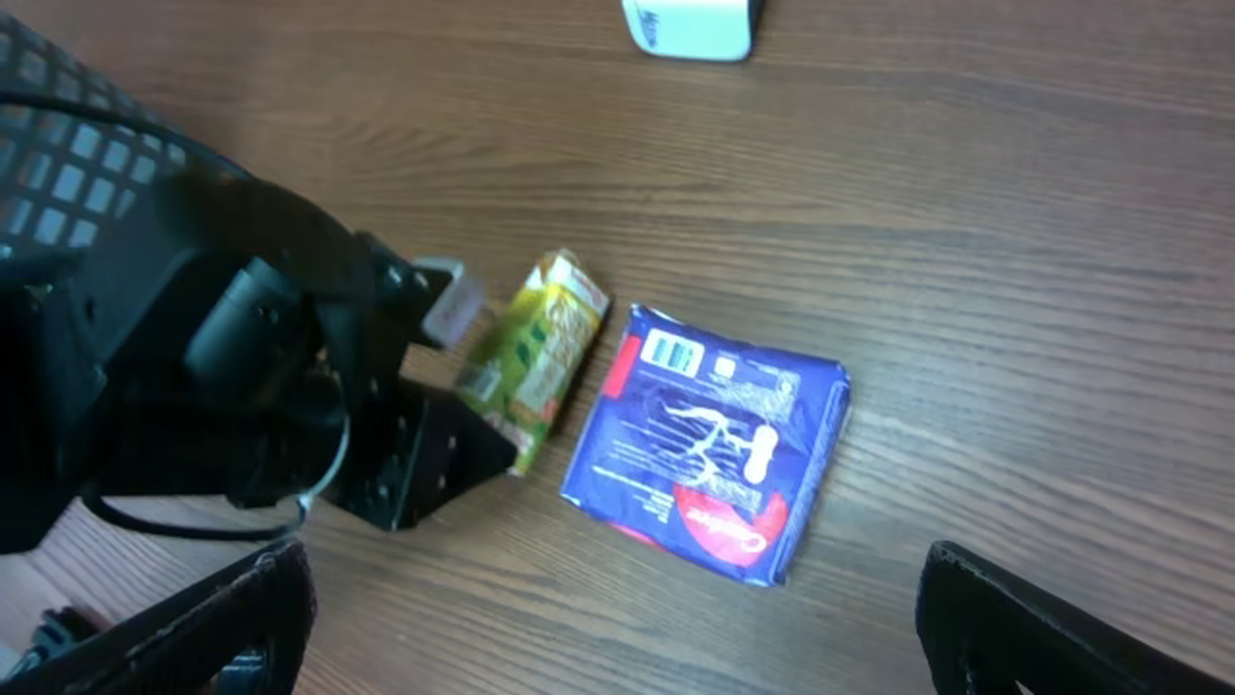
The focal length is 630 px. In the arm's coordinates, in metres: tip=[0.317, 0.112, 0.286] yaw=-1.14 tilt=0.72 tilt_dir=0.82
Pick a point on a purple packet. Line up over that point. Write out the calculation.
Purple packet: pixel (718, 414)
Going straight down, the gripper lands at: (760, 517)
Offset right in the image ≈ -0.019 m
Offset up in the image ≈ 0.053 m
Image right, in the arm's axes = (cos(yaw), sin(yaw)) = (cos(-1.14), sin(-1.14)) = (0.418, -0.909)
Image up, in the arm's axes = (-sin(yaw), cos(yaw)) = (0.909, 0.418)
Move = offset right * image right + offset up * image up = -0.019 * (0.418, -0.909) + 0.053 * (0.909, 0.418) = (0.040, 0.039) m
Goal = tip + move = (0.317, 0.112) + (0.040, 0.039) = (0.357, 0.151) m
Distance to move = sqrt(0.040^2 + 0.039^2) = 0.056 m
Lined up before the move (within 0.02 m)? 0.056 >= 0.02, so no
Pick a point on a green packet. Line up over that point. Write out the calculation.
Green packet: pixel (516, 375)
Going straight down, the gripper lands at: (760, 517)
Offset right in the image ≈ -0.141 m
Offset up in the image ≈ 0.080 m
Image right, in the arm's axes = (cos(yaw), sin(yaw)) = (cos(-1.14), sin(-1.14)) = (0.418, -0.909)
Image up, in the arm's axes = (-sin(yaw), cos(yaw)) = (0.909, 0.418)
Move = offset right * image right + offset up * image up = -0.141 * (0.418, -0.909) + 0.080 * (0.909, 0.418) = (0.014, 0.162) m
Goal = tip + move = (0.317, 0.112) + (0.014, 0.162) = (0.331, 0.274) m
Distance to move = sqrt(0.014^2 + 0.162^2) = 0.163 m
Lined up before the move (within 0.02 m)? 0.163 >= 0.02, so no
